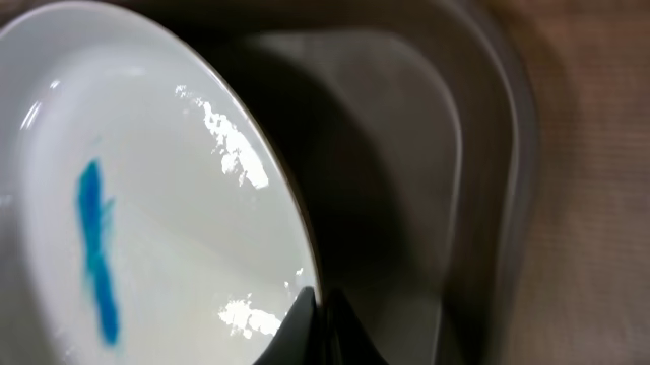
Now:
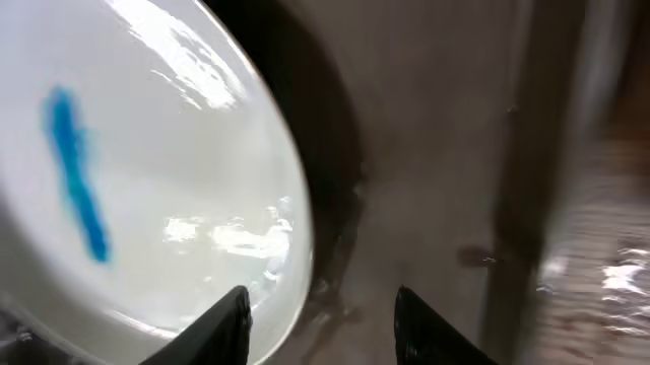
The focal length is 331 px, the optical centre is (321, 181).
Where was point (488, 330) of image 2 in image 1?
out of view
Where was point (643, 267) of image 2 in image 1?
out of view
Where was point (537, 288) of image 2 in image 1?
out of view
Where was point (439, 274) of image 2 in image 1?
out of view
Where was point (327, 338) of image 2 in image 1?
out of view
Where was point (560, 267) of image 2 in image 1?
out of view
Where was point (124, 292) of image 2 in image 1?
out of view
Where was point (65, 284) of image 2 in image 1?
out of view
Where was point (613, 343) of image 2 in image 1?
out of view
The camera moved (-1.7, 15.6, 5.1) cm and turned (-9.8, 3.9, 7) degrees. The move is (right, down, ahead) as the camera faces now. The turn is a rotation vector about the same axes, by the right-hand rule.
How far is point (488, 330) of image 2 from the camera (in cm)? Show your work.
In image 1: out of view, so can't triangulate
Depth ≈ 12.5 cm
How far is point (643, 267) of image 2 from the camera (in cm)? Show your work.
In image 1: out of view, so can't triangulate
Depth ≈ 10.4 cm
